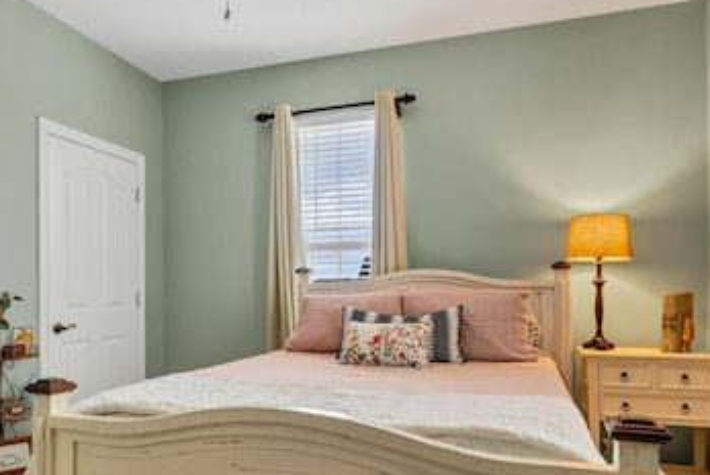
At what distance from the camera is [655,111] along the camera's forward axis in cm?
339

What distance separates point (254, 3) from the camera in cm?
319

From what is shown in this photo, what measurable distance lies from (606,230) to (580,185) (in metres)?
0.47

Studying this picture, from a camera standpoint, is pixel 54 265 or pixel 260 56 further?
pixel 260 56

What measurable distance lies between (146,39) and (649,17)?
2869 millimetres

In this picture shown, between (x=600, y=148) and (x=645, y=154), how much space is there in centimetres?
23

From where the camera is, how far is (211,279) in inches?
158

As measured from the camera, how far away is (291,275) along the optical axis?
3.71m

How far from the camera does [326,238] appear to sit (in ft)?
12.5

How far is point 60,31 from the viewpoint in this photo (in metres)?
3.29

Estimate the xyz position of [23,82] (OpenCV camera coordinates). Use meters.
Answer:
(-1.75, -0.80, 3.00)

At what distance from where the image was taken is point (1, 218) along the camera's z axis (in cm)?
279

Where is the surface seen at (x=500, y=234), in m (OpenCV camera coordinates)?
(0.85, 0.00, 3.51)

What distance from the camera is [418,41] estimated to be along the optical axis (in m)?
3.74

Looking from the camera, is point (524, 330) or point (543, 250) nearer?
point (524, 330)

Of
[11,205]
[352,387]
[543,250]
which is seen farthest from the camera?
[543,250]

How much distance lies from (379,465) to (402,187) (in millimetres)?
2575

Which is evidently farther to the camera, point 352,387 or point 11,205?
point 11,205

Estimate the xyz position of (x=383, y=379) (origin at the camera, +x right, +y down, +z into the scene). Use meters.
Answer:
(0.10, 0.55, 2.15)

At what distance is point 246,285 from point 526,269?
183 centimetres

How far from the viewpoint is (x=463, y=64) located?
367 centimetres

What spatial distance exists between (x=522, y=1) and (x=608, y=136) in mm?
875

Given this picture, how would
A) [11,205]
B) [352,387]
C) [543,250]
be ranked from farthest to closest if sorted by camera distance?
[543,250] > [11,205] > [352,387]
